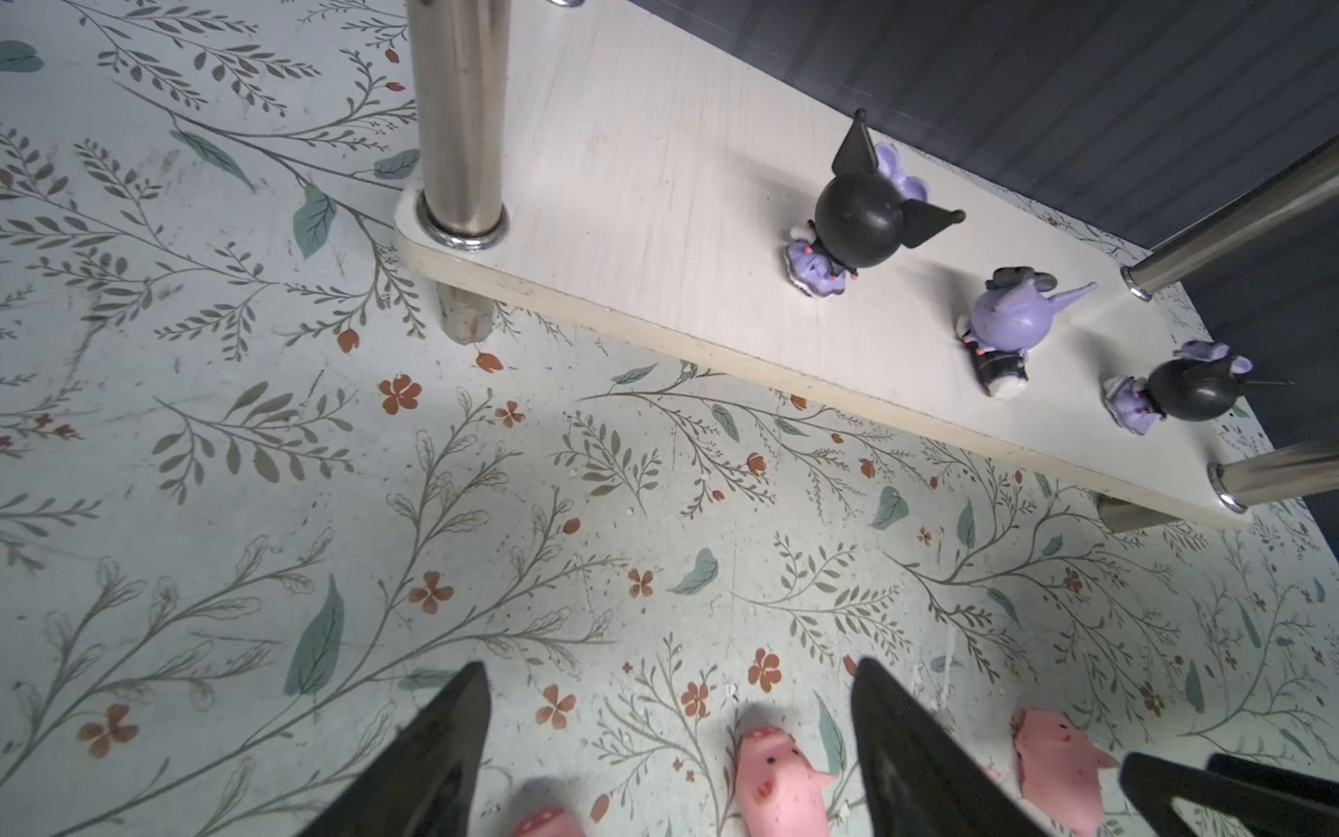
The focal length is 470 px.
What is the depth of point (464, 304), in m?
0.20
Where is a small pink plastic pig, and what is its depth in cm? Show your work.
Pixel: (778, 782)
Endpoints: (736, 782), (832, 782)
Span in pixels = 832 - 736 = 96 px
Physical span ≈ 3.6 cm
Distance = focal length × physical span / span in pixels = 470 × 3.6 / 96 = 17.6 cm
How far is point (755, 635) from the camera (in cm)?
21.8
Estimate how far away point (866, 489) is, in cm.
27.6
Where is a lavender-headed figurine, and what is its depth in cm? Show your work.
Pixel: (1006, 323)
Endpoints: (981, 295), (1042, 338)
Span in pixels = √((1042 - 981)² + (338 - 295)²) = 75 px
Physical span ≈ 3.4 cm
Distance = focal length × physical span / span in pixels = 470 × 3.4 / 75 = 21.3 cm
